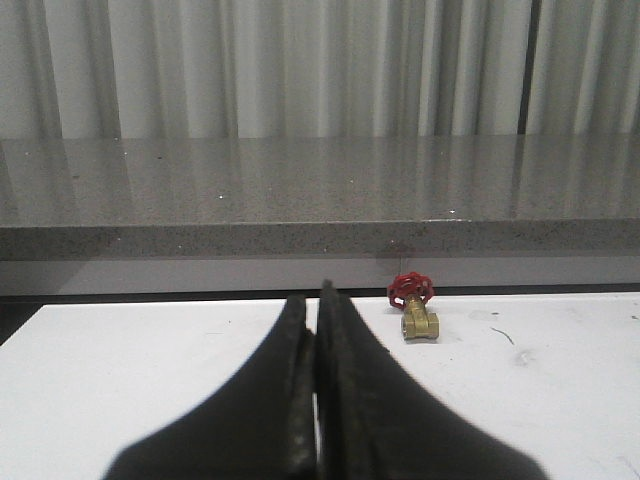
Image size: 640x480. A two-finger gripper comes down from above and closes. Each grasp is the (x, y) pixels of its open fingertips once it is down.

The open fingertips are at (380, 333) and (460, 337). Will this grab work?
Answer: Yes

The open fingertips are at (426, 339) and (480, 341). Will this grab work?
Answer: No

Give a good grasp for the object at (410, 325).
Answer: [[381, 298], [438, 299]]

